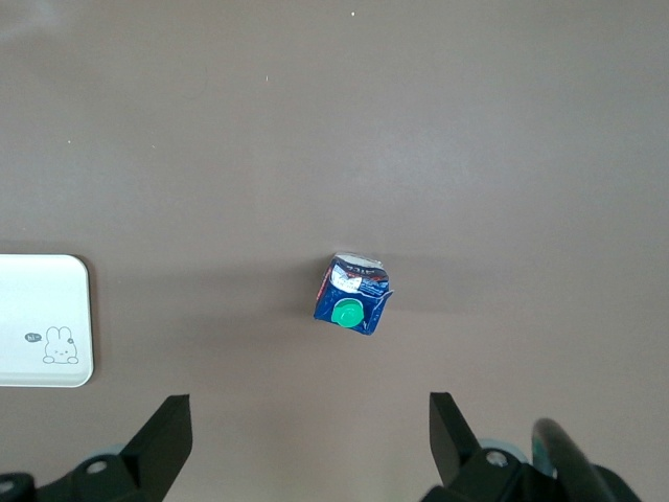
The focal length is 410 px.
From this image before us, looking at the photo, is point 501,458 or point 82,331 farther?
point 82,331

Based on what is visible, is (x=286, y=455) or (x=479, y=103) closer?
(x=479, y=103)

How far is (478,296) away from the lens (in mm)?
630

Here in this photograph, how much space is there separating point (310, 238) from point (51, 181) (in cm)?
42.3

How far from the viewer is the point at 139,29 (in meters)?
0.604

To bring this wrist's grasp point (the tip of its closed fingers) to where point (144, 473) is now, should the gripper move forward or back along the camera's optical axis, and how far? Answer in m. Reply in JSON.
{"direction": "back", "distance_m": 0.047}

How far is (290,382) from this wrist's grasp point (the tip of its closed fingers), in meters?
0.521

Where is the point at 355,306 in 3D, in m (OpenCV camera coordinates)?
(0.020, 0.058, 0.432)

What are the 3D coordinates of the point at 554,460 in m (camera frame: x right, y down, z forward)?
(0.075, 0.071, 0.137)

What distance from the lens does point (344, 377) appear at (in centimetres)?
65.4

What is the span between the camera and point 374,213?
0.622 metres

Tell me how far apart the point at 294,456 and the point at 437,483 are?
9.57 inches

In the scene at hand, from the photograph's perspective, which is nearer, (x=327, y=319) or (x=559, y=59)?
(x=327, y=319)

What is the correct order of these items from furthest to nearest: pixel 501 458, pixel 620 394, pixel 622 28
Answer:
pixel 620 394 > pixel 622 28 > pixel 501 458

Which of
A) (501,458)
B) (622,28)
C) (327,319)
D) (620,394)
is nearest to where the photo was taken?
(501,458)

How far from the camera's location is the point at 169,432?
0.438 feet

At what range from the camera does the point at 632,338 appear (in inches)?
24.70

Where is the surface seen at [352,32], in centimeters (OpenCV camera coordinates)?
(2.3, -32.4, 59.2)

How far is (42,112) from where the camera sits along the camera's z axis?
625 mm

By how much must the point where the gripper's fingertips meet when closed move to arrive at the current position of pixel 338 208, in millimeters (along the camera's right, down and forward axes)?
(12, -127, 459)

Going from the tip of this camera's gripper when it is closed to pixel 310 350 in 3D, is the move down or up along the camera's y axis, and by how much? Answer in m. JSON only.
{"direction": "down", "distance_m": 0.098}

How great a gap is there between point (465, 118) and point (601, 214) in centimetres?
25.3

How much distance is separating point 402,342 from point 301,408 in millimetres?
199

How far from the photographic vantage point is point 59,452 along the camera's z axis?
27.18 inches

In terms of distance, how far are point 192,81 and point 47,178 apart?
28.1 centimetres

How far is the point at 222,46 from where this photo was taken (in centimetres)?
60.2

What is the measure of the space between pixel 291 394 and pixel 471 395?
11.52 inches
